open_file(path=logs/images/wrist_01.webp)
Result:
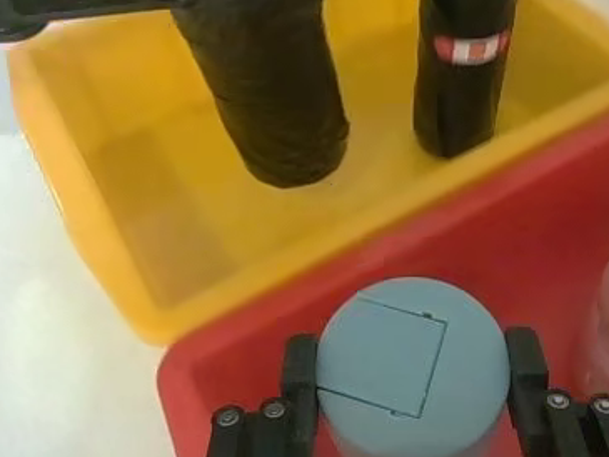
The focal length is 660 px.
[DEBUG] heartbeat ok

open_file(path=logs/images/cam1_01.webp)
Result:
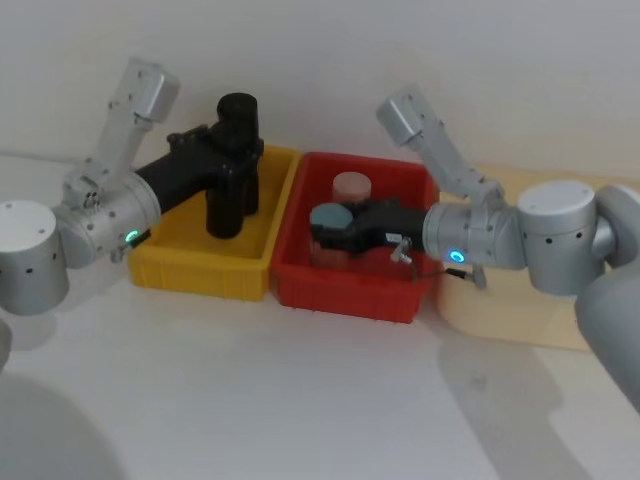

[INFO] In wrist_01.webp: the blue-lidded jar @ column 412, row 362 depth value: 6 inches
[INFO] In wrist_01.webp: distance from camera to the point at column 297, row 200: 13 inches
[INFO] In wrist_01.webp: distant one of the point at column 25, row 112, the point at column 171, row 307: the point at column 25, row 112
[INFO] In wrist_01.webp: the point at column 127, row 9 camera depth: 6 inches
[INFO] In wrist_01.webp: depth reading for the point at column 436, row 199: 9 inches
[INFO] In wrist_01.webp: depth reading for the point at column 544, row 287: 11 inches
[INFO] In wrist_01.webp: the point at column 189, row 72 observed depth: 14 inches
